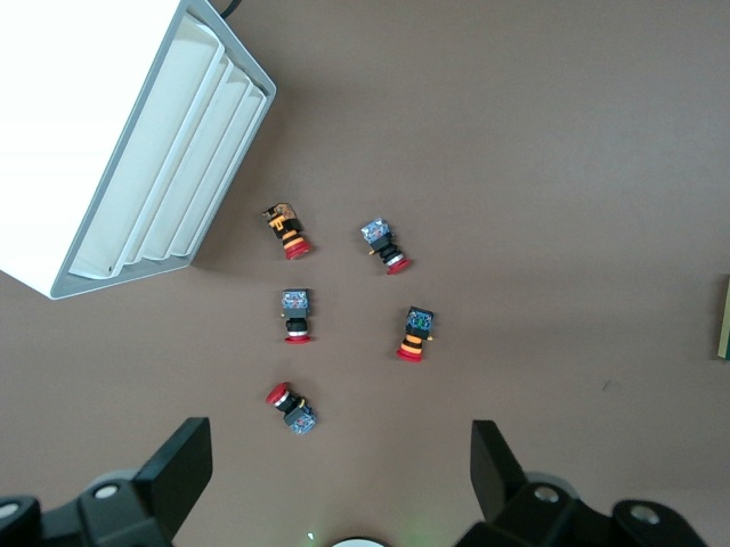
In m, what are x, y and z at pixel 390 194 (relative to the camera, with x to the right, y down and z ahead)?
(0.031, -0.120, 0.631)

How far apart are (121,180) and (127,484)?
0.346 m

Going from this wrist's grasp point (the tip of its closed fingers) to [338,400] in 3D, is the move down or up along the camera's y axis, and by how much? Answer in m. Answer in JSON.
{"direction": "down", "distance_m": 0.125}

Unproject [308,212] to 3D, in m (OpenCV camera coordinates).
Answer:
(-0.086, -0.095, 0.637)

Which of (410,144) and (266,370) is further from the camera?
(266,370)

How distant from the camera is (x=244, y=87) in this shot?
53.7 cm

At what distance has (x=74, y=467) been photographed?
0.703 m

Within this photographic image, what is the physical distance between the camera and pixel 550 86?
60.5cm

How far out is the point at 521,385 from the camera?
2.182 feet

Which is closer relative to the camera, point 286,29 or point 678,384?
point 286,29

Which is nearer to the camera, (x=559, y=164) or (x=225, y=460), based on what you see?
(x=559, y=164)

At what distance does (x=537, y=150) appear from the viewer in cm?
61.8

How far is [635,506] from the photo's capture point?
0.099 m

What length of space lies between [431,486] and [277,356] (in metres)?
0.317

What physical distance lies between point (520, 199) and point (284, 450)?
0.520 metres

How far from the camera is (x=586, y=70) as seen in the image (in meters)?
0.601

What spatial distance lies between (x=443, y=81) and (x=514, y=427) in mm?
520

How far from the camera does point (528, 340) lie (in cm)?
65.5

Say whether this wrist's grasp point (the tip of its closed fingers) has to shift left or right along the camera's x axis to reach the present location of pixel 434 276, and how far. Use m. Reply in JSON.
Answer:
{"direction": "right", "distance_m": 0.106}

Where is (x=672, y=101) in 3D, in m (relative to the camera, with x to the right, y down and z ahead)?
(0.419, -0.244, 0.604)

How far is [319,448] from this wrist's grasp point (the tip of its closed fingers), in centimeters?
56.6

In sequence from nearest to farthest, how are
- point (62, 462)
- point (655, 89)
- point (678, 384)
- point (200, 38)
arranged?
point (200, 38), point (655, 89), point (678, 384), point (62, 462)

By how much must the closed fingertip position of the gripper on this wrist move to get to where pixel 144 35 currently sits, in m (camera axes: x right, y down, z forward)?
(-0.164, -0.250, 0.175)

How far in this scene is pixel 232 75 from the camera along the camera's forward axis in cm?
49.5

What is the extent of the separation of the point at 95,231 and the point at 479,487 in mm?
390

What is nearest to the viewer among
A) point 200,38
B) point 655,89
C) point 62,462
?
point 200,38

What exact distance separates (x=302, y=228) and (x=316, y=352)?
187 mm
